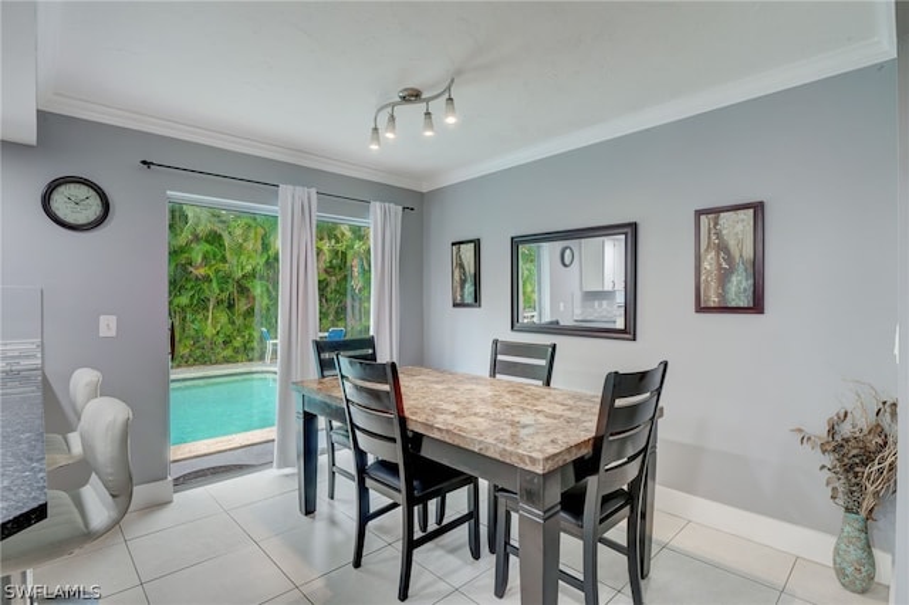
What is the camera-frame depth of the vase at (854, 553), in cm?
193.0
